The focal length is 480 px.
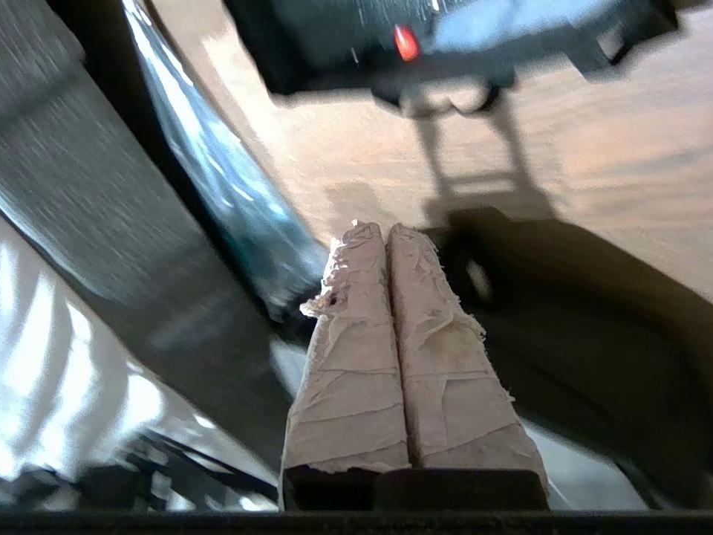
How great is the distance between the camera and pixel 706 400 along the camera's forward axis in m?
0.54

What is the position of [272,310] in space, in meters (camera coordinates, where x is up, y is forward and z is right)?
(-0.082, 0.894, -0.158)

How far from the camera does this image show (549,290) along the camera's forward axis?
57.8 centimetres

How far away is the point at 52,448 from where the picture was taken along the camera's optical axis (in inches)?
25.91

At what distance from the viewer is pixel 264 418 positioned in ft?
3.08

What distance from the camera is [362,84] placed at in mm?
365

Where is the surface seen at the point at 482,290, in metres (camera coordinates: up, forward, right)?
(-0.029, 0.589, 0.154)

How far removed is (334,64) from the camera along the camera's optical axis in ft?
1.24

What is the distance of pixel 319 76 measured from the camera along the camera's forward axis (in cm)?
38.4

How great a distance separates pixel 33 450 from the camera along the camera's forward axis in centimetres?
63.9

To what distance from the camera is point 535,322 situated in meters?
0.55

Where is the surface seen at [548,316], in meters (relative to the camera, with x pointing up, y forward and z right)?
(-0.056, 0.551, 0.219)
